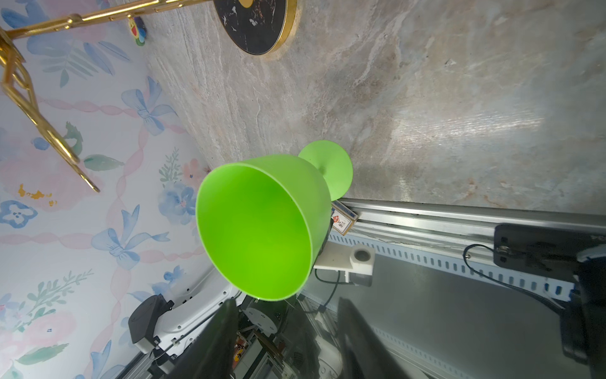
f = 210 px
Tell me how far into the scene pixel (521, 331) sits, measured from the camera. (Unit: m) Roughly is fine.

0.35

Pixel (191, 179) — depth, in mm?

803

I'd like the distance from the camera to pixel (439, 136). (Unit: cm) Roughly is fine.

27

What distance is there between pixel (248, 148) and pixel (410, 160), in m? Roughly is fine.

0.38

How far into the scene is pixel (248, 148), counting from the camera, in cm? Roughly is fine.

56

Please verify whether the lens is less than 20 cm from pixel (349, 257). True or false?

False

